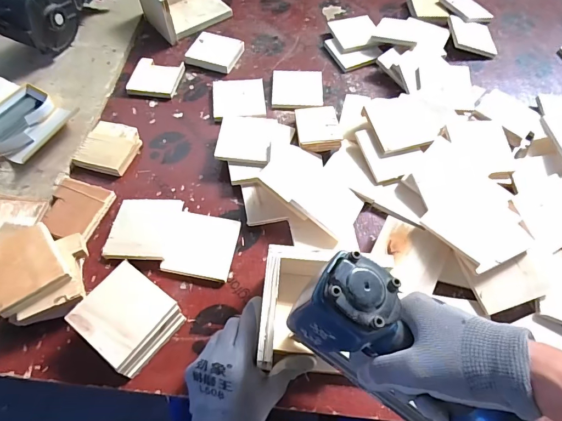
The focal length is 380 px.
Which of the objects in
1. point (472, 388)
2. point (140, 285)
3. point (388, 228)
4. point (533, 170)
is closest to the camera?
point (472, 388)

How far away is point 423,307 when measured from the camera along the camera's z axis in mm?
302

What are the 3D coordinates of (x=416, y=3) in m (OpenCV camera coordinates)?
(0.284, -0.435, 0.800)

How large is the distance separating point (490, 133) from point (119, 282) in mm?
576

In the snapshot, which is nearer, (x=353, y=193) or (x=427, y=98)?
(x=353, y=193)

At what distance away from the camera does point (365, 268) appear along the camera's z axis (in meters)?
0.29

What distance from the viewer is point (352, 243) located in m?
0.53

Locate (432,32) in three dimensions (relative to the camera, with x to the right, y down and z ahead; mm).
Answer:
(293, -345, 737)

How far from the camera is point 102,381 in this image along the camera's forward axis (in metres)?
0.43

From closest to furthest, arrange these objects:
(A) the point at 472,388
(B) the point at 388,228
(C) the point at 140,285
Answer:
(A) the point at 472,388 → (C) the point at 140,285 → (B) the point at 388,228

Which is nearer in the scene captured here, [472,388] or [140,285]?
[472,388]

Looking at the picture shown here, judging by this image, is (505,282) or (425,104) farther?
(425,104)

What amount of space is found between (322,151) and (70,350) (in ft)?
1.44

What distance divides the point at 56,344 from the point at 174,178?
274mm

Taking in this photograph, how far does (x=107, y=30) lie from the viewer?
0.76 meters

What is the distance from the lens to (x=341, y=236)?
528 mm

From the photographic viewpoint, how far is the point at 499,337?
260 millimetres

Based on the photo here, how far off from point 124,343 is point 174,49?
580 mm

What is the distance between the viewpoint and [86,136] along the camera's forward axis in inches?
24.16

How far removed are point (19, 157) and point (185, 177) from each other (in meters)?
0.26

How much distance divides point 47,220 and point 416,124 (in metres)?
0.57

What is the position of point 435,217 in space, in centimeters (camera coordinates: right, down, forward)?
(21.2, 0.9, 52.6)

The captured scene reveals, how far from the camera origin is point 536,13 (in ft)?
2.67
